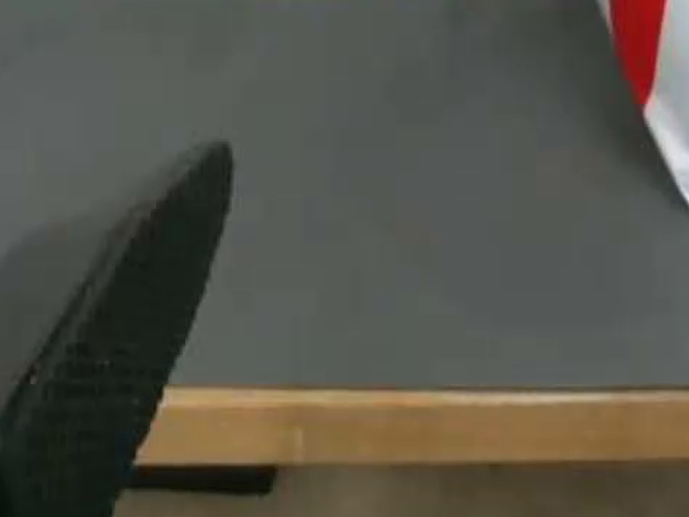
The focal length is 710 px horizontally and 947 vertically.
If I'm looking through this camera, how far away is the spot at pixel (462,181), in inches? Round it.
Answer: 13 inches
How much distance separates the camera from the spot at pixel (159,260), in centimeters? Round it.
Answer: 10 centimeters
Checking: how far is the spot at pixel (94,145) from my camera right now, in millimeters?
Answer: 397 millimeters
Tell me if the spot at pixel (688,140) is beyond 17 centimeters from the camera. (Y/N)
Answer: Y
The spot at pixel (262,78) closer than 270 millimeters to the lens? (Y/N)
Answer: N
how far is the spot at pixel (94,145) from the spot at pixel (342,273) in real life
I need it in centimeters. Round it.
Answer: 18 centimeters
